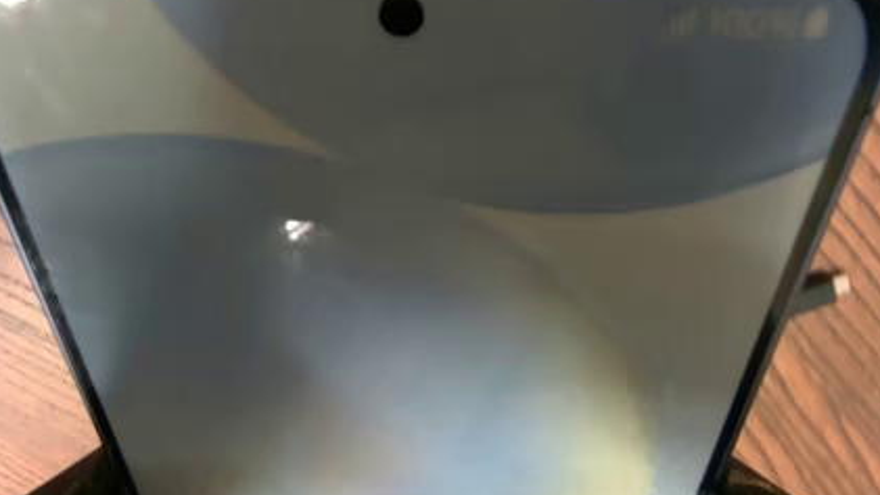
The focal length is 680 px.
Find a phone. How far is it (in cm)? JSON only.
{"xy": [414, 161], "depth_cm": 6.0}
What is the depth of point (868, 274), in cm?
25.6
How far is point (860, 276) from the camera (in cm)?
25.6
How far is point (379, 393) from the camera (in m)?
0.076
